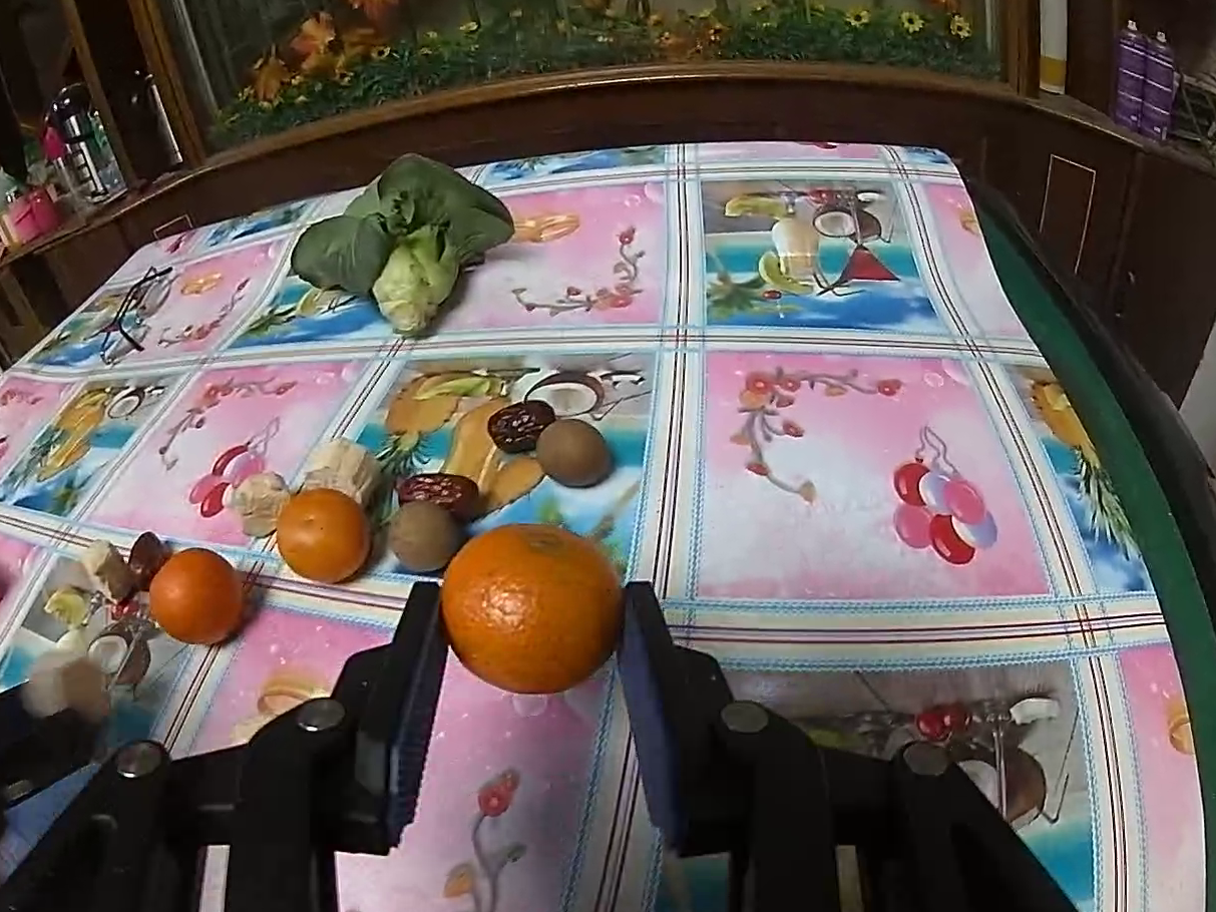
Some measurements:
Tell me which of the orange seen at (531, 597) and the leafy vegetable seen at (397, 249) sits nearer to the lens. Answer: the orange
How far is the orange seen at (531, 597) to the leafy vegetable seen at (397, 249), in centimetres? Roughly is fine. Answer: 24cm
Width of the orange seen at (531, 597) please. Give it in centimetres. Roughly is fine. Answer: 3cm
